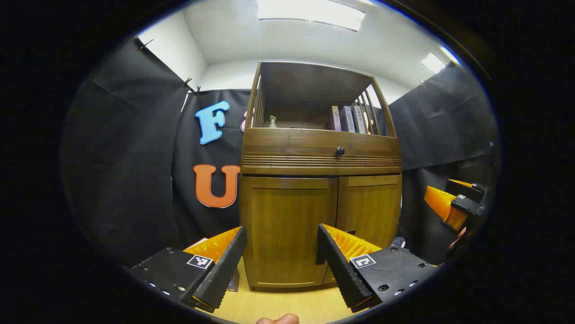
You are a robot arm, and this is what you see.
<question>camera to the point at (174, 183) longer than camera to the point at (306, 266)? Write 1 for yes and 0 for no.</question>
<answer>1</answer>
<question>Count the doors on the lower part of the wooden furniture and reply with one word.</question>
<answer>Two</answer>
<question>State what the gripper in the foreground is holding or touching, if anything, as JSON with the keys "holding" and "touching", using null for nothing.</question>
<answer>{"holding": null, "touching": null}</answer>
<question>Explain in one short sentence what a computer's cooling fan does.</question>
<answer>It moves air through the computer to carry heat away from its parts.</answer>
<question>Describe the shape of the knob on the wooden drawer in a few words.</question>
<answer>Small and round</answer>
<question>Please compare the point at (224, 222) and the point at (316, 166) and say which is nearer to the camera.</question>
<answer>From the camera's viewpoint, the closer of the point at (224, 222) and the point at (316, 166) is the point at (316, 166).</answer>
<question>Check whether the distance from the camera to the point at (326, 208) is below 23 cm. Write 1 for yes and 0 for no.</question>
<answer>0</answer>
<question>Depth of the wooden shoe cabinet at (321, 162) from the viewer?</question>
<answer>Along the camera's viewing axis, the wooden shoe cabinet at (321, 162) is 39.5 cm out.</answer>
